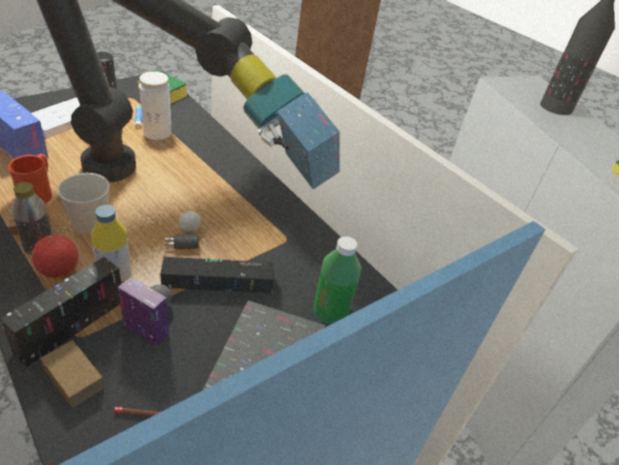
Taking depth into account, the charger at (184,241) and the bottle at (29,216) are 26.8cm apart.
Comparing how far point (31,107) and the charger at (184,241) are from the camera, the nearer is the charger at (184,241).
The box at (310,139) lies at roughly 90.4cm from the camera.
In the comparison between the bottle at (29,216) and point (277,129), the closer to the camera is the bottle at (29,216).
